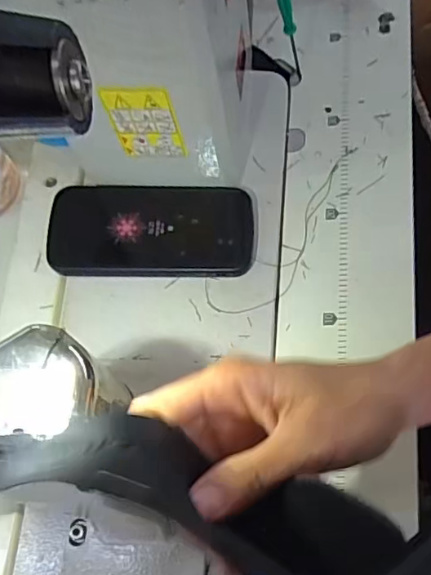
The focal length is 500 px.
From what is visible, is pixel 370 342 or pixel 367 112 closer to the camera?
pixel 370 342

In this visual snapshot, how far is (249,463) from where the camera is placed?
0.656 ft

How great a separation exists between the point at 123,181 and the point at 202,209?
7.5 centimetres

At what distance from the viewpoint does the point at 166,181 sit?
48.5 cm

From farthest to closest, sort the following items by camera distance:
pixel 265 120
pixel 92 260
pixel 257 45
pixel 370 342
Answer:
1. pixel 257 45
2. pixel 265 120
3. pixel 92 260
4. pixel 370 342

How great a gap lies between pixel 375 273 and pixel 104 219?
23.0 centimetres

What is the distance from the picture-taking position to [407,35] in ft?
1.763

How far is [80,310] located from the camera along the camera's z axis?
445 mm

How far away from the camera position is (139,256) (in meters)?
0.456

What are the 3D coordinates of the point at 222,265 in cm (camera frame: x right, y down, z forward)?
(0.9, -1.3, 44.2)

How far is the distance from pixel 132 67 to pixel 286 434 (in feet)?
0.935

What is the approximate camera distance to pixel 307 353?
405 mm

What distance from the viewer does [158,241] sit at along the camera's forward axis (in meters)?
0.461

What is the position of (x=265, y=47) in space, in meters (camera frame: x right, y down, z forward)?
(0.058, -0.222, 0.570)

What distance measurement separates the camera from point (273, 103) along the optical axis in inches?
20.84

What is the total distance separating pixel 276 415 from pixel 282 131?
0.354 metres

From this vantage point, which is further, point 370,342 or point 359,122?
point 359,122

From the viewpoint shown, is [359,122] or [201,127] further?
[359,122]

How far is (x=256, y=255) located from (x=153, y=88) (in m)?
0.134

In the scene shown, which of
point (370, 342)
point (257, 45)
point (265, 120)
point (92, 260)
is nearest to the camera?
point (370, 342)

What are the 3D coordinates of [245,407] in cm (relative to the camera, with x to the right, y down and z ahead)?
(1.3, 5.4, 22.0)

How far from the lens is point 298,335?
0.411 m

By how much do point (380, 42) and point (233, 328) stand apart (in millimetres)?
321
